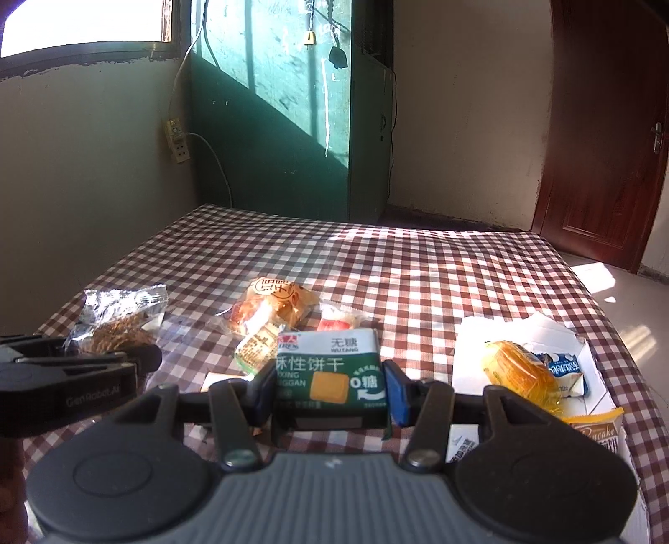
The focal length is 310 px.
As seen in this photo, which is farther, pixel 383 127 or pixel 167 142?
pixel 383 127

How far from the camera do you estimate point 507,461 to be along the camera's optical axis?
0.050m

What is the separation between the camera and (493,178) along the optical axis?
142.1 cm

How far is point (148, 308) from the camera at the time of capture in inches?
6.86

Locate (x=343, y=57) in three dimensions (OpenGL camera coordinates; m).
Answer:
(0.025, 0.632, -0.664)

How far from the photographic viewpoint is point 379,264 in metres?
0.484

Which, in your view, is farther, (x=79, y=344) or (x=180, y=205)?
(x=180, y=205)

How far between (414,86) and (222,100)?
0.960m

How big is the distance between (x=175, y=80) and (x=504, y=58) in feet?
4.812

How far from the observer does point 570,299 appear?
1.302ft

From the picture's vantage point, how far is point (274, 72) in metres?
0.736

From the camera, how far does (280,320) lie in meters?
0.294

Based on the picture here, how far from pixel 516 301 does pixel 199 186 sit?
1.076 meters

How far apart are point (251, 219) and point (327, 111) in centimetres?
38.6

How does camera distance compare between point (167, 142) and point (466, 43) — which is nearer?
point (167, 142)

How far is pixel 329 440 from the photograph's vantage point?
0.236 meters

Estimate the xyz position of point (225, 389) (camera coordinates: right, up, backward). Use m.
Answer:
(-0.033, -0.029, -0.088)
